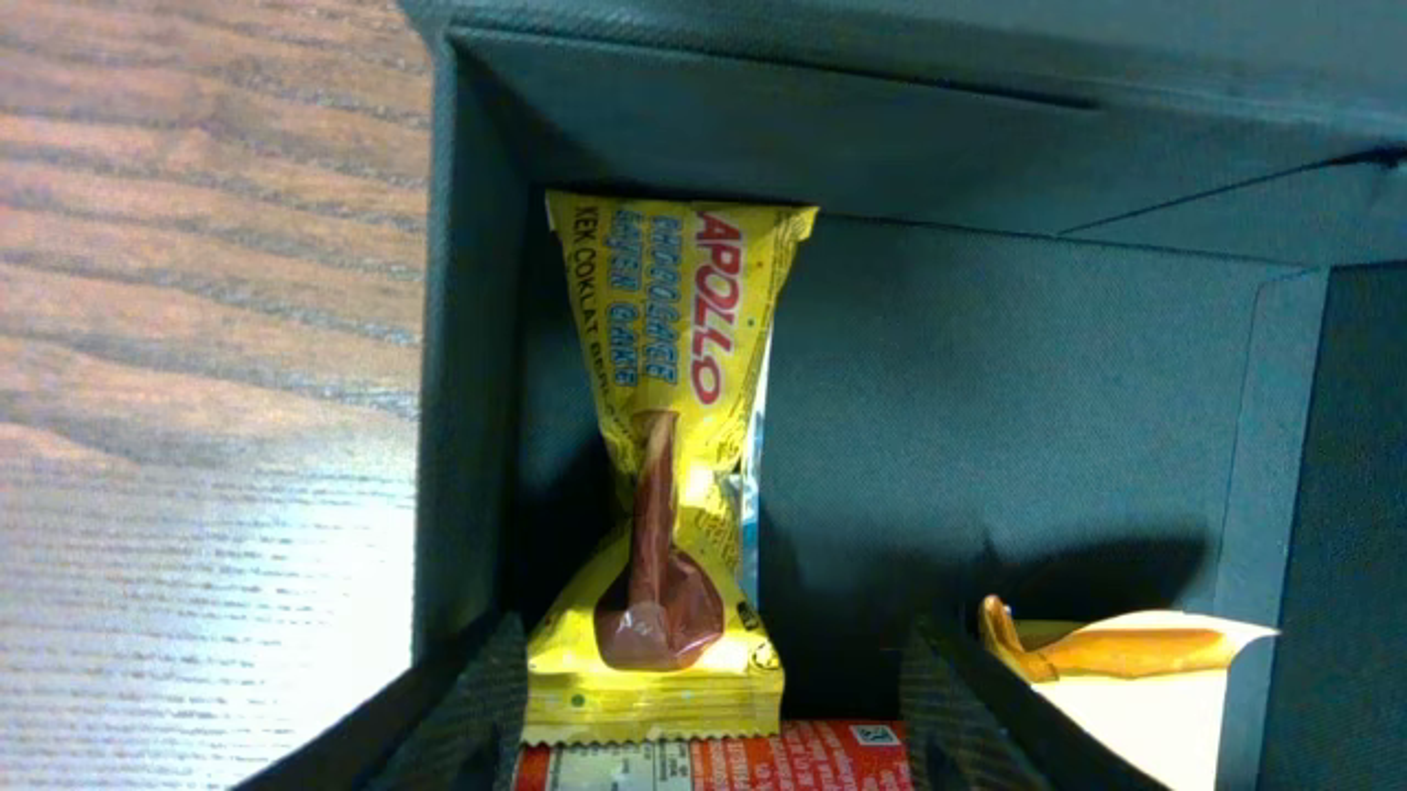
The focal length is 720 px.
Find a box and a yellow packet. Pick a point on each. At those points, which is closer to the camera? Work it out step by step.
Box: pixel (1087, 396), depth ≈ 17.0 cm
Yellow packet: pixel (651, 658), depth ≈ 12.4 cm
Compare the depths: 12.4 < 17.0
Closer: yellow packet
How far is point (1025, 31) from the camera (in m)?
0.079
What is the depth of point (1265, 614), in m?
0.180
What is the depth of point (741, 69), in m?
0.081
